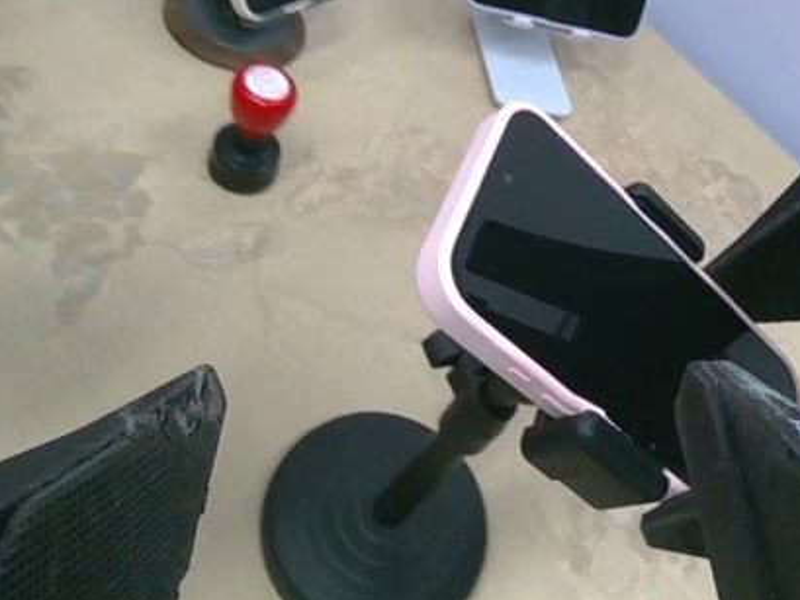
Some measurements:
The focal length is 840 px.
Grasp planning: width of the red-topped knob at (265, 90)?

~3 cm.

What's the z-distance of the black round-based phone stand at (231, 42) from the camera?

~55 cm.

